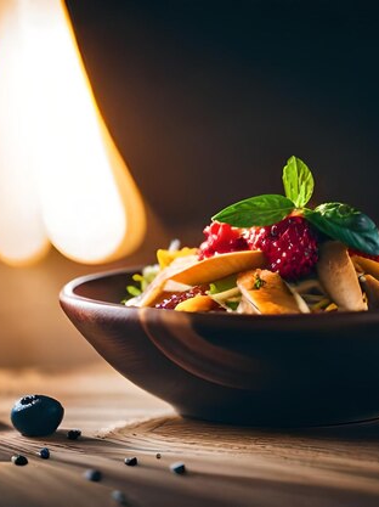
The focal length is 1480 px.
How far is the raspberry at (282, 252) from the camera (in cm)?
49.0
